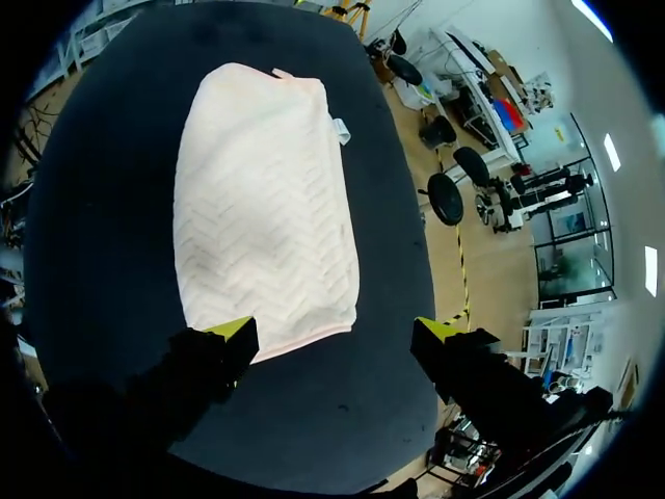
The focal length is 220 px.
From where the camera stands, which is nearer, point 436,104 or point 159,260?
point 159,260

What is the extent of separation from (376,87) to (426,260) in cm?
36.2

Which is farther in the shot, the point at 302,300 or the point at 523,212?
the point at 523,212

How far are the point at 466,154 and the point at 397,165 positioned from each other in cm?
88.7

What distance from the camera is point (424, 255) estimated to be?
33.8cm

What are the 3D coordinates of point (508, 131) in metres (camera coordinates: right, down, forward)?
(1.295, -0.882, 1.100)

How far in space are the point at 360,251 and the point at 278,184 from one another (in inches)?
5.12

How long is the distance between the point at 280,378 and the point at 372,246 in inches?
8.00

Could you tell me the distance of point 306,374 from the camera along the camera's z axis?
0.22 m

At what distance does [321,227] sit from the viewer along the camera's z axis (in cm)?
25.5

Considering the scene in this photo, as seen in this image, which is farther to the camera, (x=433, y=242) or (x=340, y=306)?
(x=433, y=242)

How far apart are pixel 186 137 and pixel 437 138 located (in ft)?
5.89

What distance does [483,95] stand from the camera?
1.03 m

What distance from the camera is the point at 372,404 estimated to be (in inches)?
9.92

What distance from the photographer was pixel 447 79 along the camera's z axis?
1623 mm

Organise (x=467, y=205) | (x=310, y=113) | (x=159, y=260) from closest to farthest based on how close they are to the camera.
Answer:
(x=159, y=260), (x=310, y=113), (x=467, y=205)

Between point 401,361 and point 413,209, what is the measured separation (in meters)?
0.24

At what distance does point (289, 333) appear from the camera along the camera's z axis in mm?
191

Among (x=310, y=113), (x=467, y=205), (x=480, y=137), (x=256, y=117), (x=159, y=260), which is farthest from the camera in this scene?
(x=480, y=137)

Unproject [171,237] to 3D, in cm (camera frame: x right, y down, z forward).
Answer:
(-17.3, -1.1, 18.1)

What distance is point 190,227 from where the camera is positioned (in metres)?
0.17

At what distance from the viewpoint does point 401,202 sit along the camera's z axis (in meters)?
0.33

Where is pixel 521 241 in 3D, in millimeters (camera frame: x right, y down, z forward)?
(2768, -94, 2448)
